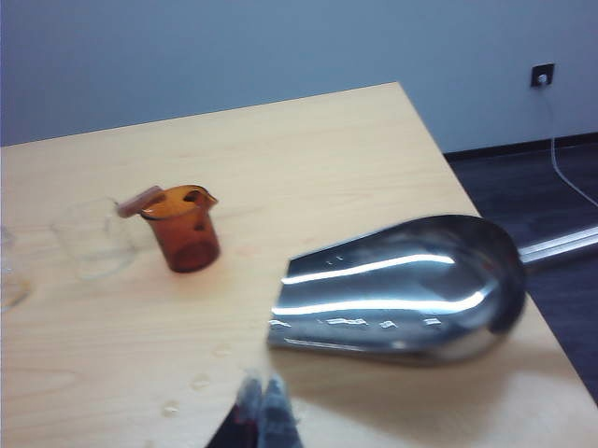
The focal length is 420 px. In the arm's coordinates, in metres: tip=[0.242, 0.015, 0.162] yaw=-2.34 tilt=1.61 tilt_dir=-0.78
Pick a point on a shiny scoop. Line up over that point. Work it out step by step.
Shiny scoop: pixel (402, 285)
Where the gripper would land: below the image
Error right in the image ~ 0.054 m
Error up in the image ~ 0.170 m
Image right, in the arm's axes = (cos(yaw), sin(yaw)) = (cos(-2.34), sin(-2.34)) = (-0.696, -0.718)
Image up, in the arm's axes = (-sin(yaw), cos(yaw)) = (0.718, -0.696)
Move = error right * image right + error up * image up = 0.054 * (-0.696, -0.718) + 0.170 * (0.718, -0.696) = (0.084, -0.157) m
New position = tip + move = (0.242, 0.015) + (0.084, -0.157) = (0.326, -0.142) m
Length of the move = sqrt(0.084**2 + (-0.157)**2) = 0.178 m
Lined up before moving (within 0.02 m)? 0.178 >= 0.02, so no
